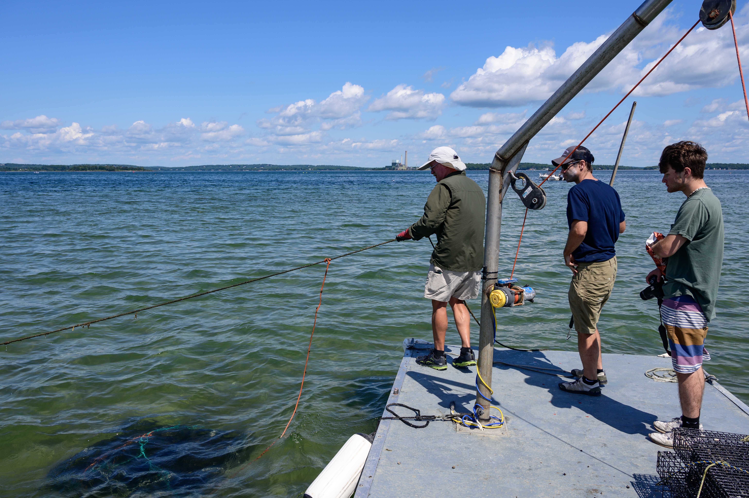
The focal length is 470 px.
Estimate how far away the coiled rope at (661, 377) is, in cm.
452.0
